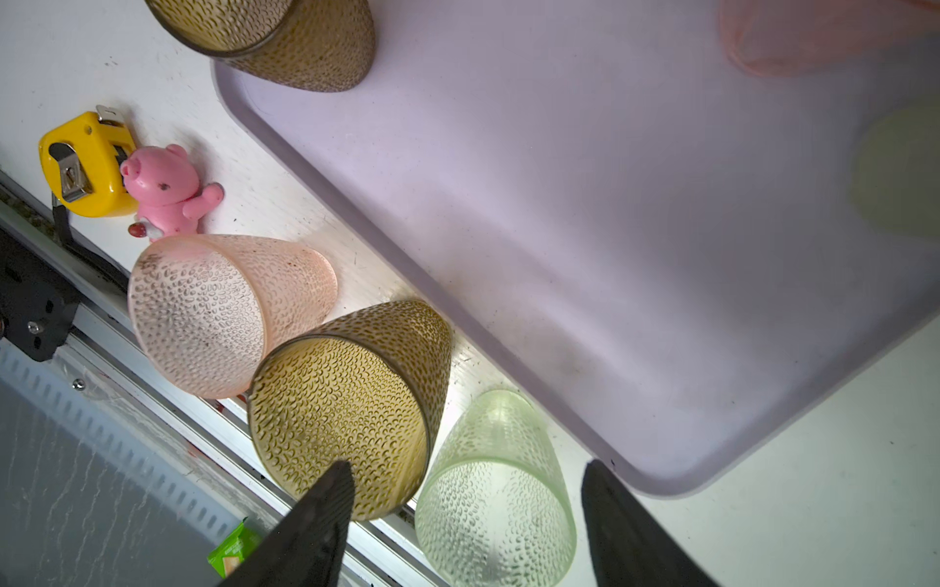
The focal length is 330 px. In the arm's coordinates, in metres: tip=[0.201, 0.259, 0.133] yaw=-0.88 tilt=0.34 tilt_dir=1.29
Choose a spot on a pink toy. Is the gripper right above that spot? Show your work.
Pink toy: at (161, 180)
Spot straight below the gripper: (501, 337)
Offset right in the image ≈ -0.199 m
Offset up in the image ≈ 0.089 m
Image right, in the arm's axes = (cos(yaw), sin(yaw)) = (cos(-0.88), sin(-0.88)) = (0.637, -0.771)
Image up, in the arm's axes = (-sin(yaw), cos(yaw)) = (0.771, 0.637)
Move = offset right × image right + offset up × image up = -0.199 × (0.637, -0.771) + 0.089 × (0.771, 0.637) = (-0.058, 0.210) m
New position = tip + move = (0.201, 0.259) + (-0.058, 0.210) = (0.143, 0.469) m
Distance to move = √((-0.058)² + 0.210²) = 0.218 m
Lined up (within 0.02 m)? 0.218 ≥ 0.02, so no
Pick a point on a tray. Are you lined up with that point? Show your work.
Tray: at (599, 190)
Spot straight below the gripper: (501, 337)
Offset right in the image ≈ 0.051 m
Offset up in the image ≈ 0.082 m
Image right, in the arm's axes = (cos(yaw), sin(yaw)) = (cos(-0.88), sin(-0.88)) = (0.637, -0.771)
Image up, in the arm's axes = (-sin(yaw), cos(yaw)) = (0.771, 0.637)
Move = offset right × image right + offset up × image up = 0.051 × (0.637, -0.771) + 0.082 × (0.771, 0.637) = (0.096, 0.013) m
New position = tip + move = (0.201, 0.259) + (0.096, 0.013) = (0.297, 0.272) m
Distance to move = √(0.096² + 0.013²) = 0.097 m
Lined up (within 0.02 m)? 0.097 ≥ 0.02, so no
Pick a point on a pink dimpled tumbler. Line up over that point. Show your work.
Pink dimpled tumbler: at (781, 37)
Spot straight below the gripper: (501, 337)
Offset right in the image ≈ 0.128 m
Offset up in the image ≈ 0.146 m
Image right, in the arm's axes = (cos(yaw), sin(yaw)) = (cos(-0.88), sin(-0.88)) = (0.637, -0.771)
Image up, in the arm's axes = (-sin(yaw), cos(yaw)) = (0.771, 0.637)
Move = offset right × image right + offset up × image up = 0.128 × (0.637, -0.771) + 0.146 × (0.771, 0.637) = (0.194, -0.006) m
New position = tip + move = (0.201, 0.259) + (0.194, -0.006) = (0.395, 0.253) m
Distance to move = √(0.194² + (-0.006)²) = 0.194 m
Lined up already (within 0.02 m)? 0.194 ≥ 0.02, so no
